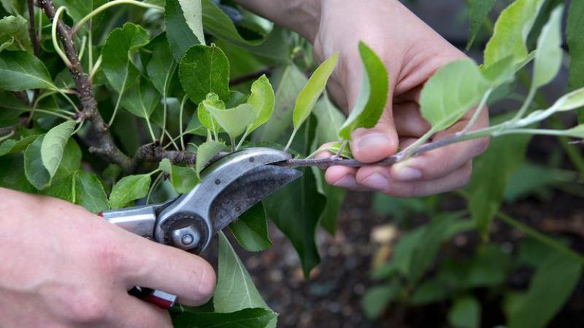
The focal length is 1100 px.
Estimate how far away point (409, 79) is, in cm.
76.2
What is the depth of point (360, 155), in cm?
67.8
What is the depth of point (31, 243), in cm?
66.0
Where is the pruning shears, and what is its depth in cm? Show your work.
Pixel: (206, 206)
Endpoints: (129, 292), (287, 152)
Size in pixels = √((287 - 129)² + (292 - 152)²) = 211 px
Physical size ≈ 13.6 cm
Distance from the camera = focal length × physical size / size in pixels = 1100 × 13.6 / 211 = 70.9 cm
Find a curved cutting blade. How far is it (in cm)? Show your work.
Pixel: (249, 192)
Endpoints: (211, 217), (292, 168)
Size in pixels = √((292 - 211)² + (217 - 168)²) = 95 px
Physical size ≈ 6.2 cm
Distance from the camera = focal length × physical size / size in pixels = 1100 × 6.2 / 95 = 71.8 cm
